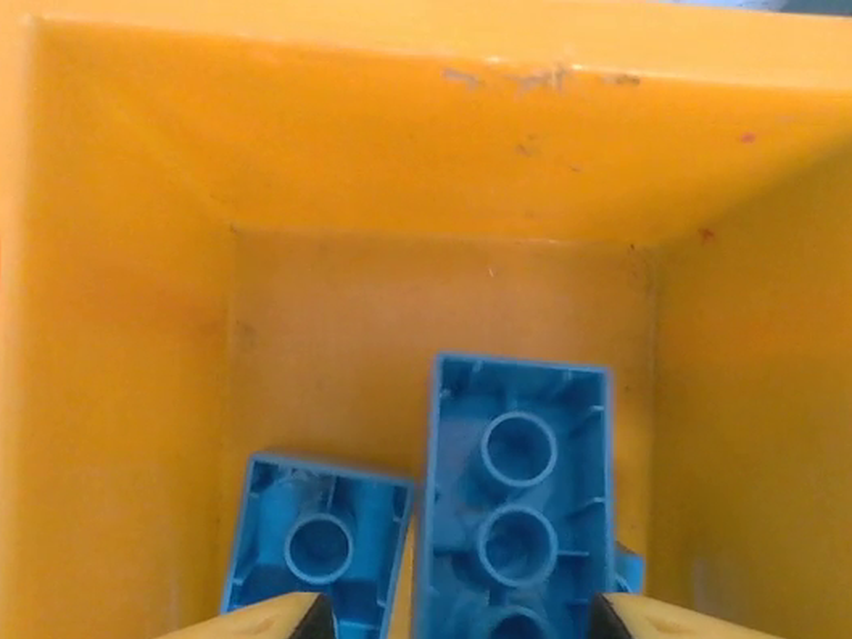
**If the robot picked up the long blue brick at <514, 548>, which horizontal direction would it need to carry it to reach the orange bin at <756, 403>?**
Right.

**To get the orange bin at <756, 403> to the long blue brick at <514, 548>, which way does it have to go in the frame: down or up?**
Down.

